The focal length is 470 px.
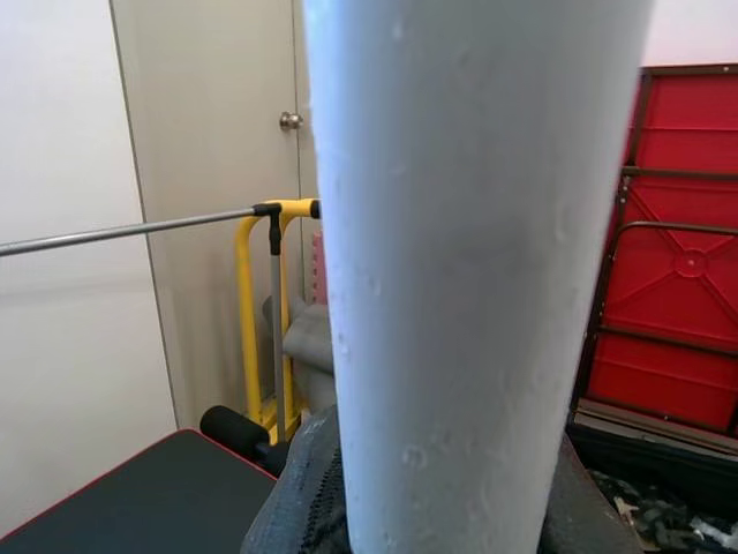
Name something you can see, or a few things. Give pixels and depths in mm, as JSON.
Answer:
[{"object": "white handle", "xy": [461, 267], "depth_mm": 45}]

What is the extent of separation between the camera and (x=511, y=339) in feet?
0.157

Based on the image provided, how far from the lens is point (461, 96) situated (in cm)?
4.1

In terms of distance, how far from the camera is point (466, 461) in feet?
0.176

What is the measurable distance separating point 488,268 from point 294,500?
45mm

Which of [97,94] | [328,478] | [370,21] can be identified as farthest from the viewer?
[97,94]

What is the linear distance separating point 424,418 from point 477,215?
2.4cm

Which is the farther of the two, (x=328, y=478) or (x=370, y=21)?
(x=328, y=478)

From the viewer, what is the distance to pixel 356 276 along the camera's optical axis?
50 mm

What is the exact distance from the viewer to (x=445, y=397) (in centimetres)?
5.1

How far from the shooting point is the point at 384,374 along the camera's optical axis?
5.2 centimetres

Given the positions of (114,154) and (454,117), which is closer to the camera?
(454,117)

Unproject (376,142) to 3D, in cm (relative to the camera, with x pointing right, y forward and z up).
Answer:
(0.0, 4.4, 1.2)

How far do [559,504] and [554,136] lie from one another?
53 mm

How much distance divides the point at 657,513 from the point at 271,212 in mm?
1013

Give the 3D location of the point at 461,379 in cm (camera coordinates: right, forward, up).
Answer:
(1.0, 5.0, -1.1)

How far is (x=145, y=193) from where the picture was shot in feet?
3.125

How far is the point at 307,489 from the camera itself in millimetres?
67
